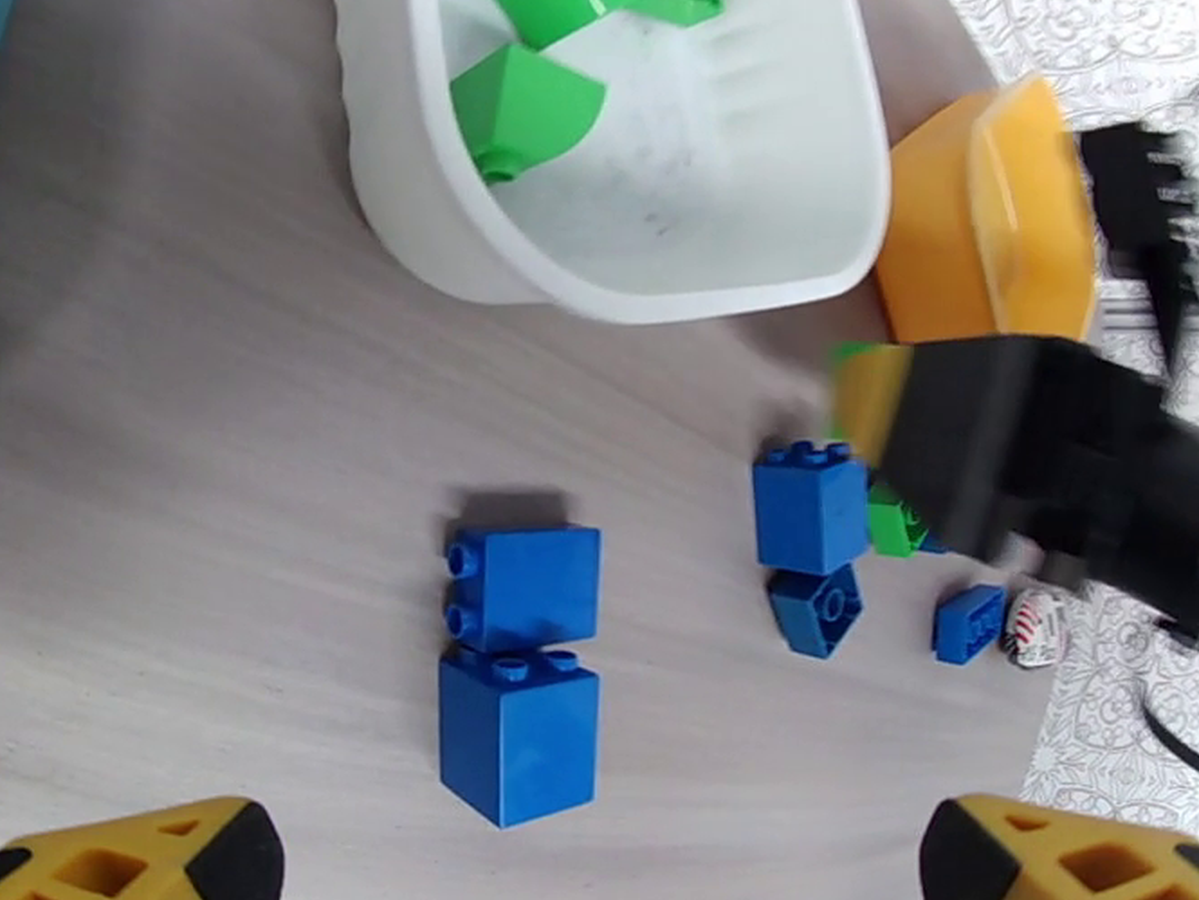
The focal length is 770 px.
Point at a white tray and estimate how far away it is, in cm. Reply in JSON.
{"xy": [725, 188], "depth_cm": 24.8}
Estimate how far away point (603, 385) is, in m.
0.234
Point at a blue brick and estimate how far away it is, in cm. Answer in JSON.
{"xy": [516, 713], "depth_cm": 18.4}
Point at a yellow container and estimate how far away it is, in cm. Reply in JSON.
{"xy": [1012, 165], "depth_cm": 41.7}
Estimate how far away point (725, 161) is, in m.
0.248
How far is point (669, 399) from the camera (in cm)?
25.3
